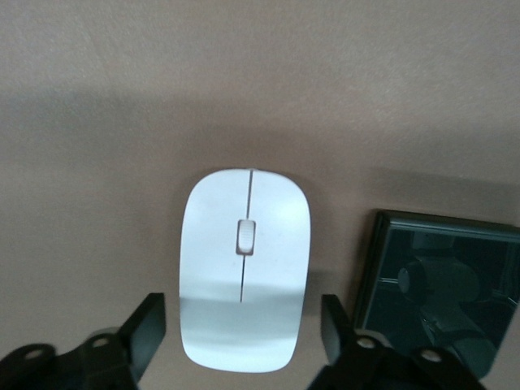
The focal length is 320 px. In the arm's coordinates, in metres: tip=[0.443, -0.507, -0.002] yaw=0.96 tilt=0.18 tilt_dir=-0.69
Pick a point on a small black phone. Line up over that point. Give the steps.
Small black phone: at (439, 284)
Where the gripper would land: (242, 317)
Gap right in the image ≈ 0.093 m
Gap up in the image ≈ 0.025 m
Image right, in the arm's axes = (cos(yaw), sin(yaw)) = (cos(0.96), sin(0.96)) = (0.574, 0.819)
Image up, in the arm's axes = (-sin(yaw), cos(yaw)) = (-0.819, 0.574)
Move = gap right * image right + gap up * image up = 0.093 * (0.574, 0.819) + 0.025 * (-0.819, 0.574) = (0.033, 0.091) m
Target = tip + move = (0.443, -0.507) + (0.033, 0.091) = (0.476, -0.416) m
Distance to move = sqrt(0.033^2 + 0.091^2) = 0.097 m
Already lined up (within 0.02 m)? 0.097 >= 0.02, so no
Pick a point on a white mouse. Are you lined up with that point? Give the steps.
White mouse: at (244, 277)
Where the gripper would land: (242, 317)
Gap right in the image ≈ 0.005 m
Gap up in the image ≈ 0.036 m
Image right, in the arm's axes = (cos(yaw), sin(yaw)) = (cos(0.96), sin(0.96)) = (0.574, 0.819)
Image up, in the arm's axes = (-sin(yaw), cos(yaw)) = (-0.819, 0.574)
Move = gap right * image right + gap up * image up = 0.005 * (0.574, 0.819) + 0.036 * (-0.819, 0.574) = (-0.027, 0.025) m
Target = tip + move = (0.443, -0.507) + (-0.027, 0.025) = (0.416, -0.482) m
Distance to move = sqrt((-0.027)^2 + 0.025^2) = 0.037 m
Lined up (within 0.02 m)? 0.037 >= 0.02, so no
